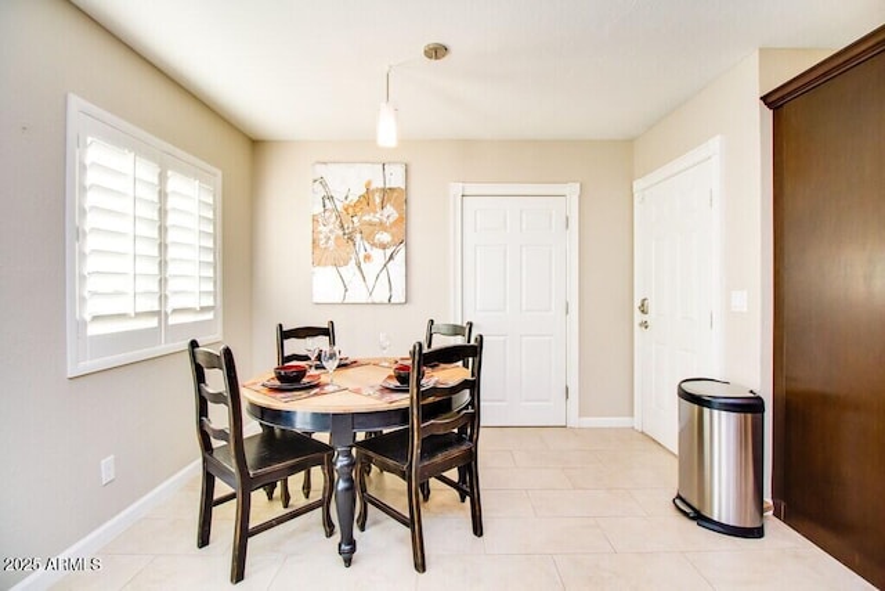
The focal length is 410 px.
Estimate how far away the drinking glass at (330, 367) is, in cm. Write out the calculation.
Opposite edges: (330, 346), (333, 384)
True size: about 18.5 cm
Apparent size = sqrt((333 - 330)^2 + (384 - 346)^2) = 38 px
Depth = focal length * true size / apparent size = 410 * 18.5 / 38 = 199.6 cm
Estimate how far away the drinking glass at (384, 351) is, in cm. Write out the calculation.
Opposite edges: (384, 332), (384, 366)
True size: about 18.9 cm
Apparent size = 366 - 332 = 34 px
Depth = focal length * true size / apparent size = 410 * 18.9 / 34 = 227.9 cm
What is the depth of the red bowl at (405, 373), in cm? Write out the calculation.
Opposite edges: (393, 374), (425, 374)
True size: about 15.2 cm
Apparent size = 425 - 393 = 32 px
Depth = focal length * true size / apparent size = 410 * 15.2 / 32 = 194.8 cm
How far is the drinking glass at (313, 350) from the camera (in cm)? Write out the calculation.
Opposite edges: (312, 336), (313, 368)
True size: about 18.1 cm
Apparent size = sqrt((313 - 312)^2 + (368 - 336)^2) = 32 px
Depth = focal length * true size / apparent size = 410 * 18.1 / 32 = 231.9 cm
